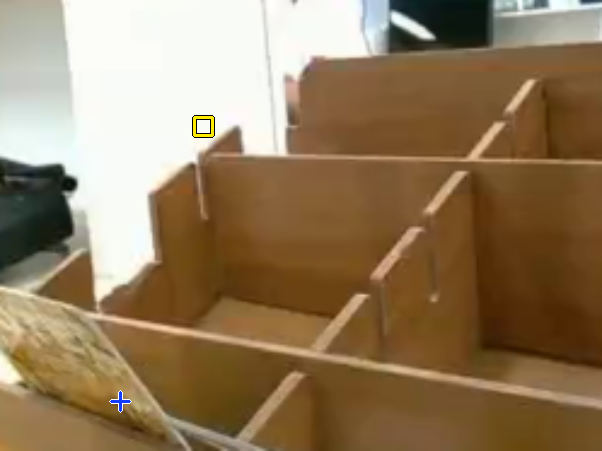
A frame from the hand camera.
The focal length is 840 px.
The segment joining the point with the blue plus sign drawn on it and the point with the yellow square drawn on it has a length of 0.518m.
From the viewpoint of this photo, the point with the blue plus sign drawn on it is 0.162m away.
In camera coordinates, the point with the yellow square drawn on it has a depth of 0.665m.
